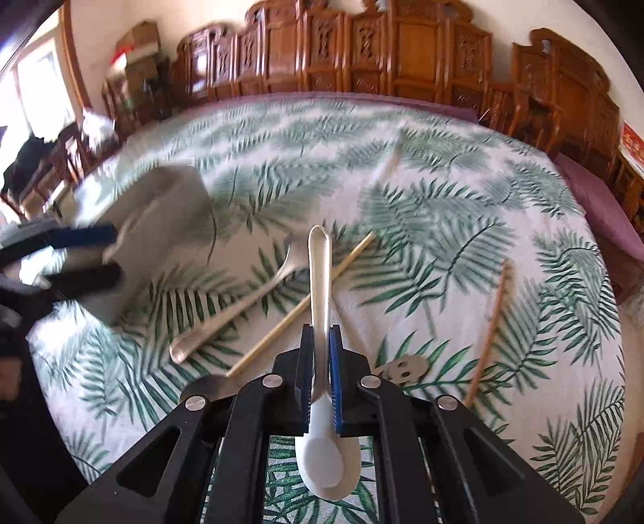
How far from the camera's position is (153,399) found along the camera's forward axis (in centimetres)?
14.0

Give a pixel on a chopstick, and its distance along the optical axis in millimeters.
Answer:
[292,314], 176 millimeters

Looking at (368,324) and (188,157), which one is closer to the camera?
(368,324)

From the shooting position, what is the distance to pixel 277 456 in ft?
0.39

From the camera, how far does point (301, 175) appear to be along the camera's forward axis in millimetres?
293

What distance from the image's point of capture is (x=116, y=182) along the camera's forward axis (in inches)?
16.39

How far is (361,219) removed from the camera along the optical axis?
0.23 m

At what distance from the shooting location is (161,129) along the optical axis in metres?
0.65

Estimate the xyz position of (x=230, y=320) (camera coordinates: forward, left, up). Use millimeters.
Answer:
(180, 69, -37)

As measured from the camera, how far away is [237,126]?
465 mm

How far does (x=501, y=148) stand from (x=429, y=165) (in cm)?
22.5

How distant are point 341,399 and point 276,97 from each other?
1.37 meters

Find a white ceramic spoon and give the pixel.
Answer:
(320, 278)

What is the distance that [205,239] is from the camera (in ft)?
0.78

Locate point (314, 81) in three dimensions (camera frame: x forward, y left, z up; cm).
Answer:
(99.7, 3.1, 97.5)

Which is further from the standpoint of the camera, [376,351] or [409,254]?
[409,254]

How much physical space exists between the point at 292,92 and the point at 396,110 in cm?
93.7

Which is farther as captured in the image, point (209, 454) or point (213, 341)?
point (213, 341)

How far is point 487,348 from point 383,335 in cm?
8.1
